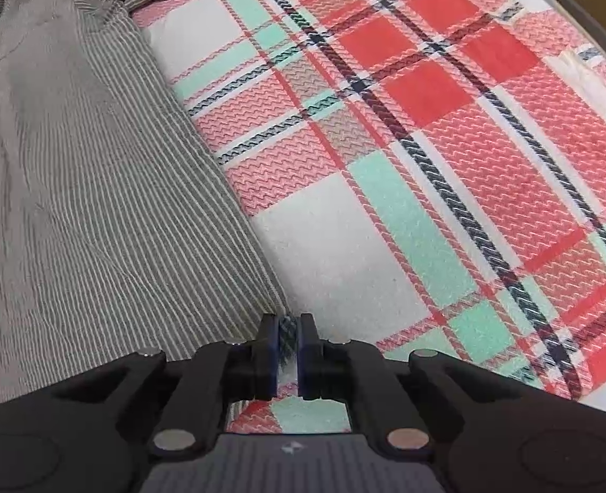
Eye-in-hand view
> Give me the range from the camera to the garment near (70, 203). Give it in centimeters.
22.1 cm.
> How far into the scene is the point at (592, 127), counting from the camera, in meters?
0.142 m.
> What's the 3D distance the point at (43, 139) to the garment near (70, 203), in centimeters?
7.7 cm.
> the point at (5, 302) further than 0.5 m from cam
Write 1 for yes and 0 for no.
0
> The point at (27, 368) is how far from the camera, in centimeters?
18.1 cm.
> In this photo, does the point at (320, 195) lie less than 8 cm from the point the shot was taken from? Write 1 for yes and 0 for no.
0
